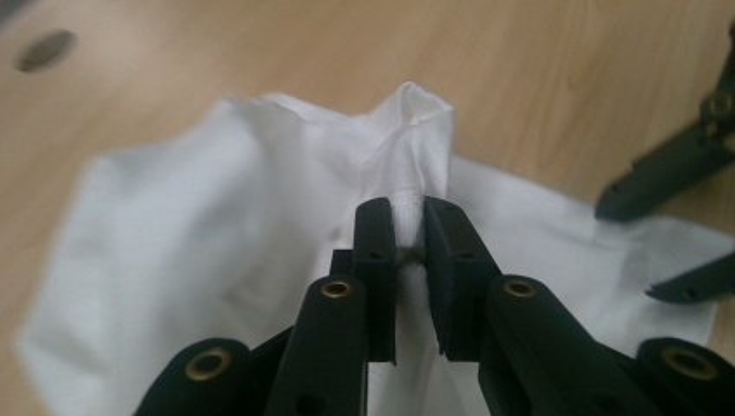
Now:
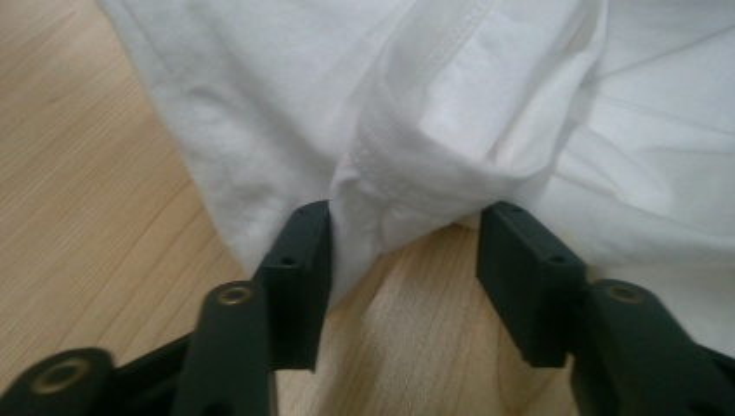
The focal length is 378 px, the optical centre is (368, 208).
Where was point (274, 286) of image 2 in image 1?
on the gripper
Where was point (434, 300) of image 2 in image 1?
out of view
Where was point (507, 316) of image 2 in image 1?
on the gripper
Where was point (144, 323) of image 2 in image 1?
out of view
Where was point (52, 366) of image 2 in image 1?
on the gripper
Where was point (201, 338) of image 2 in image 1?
on the gripper
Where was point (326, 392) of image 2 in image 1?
out of view
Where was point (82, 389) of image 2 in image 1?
on the gripper
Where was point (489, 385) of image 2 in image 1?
out of view
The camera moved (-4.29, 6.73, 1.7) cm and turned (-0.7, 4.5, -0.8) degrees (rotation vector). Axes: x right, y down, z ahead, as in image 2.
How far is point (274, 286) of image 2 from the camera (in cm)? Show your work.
Same point in image 1: it moves with the camera, so can't triangulate
Depth ≈ 7.2 cm
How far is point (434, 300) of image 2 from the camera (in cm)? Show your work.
Same point in image 1: out of view, so can't triangulate
Depth ≈ 11.1 cm
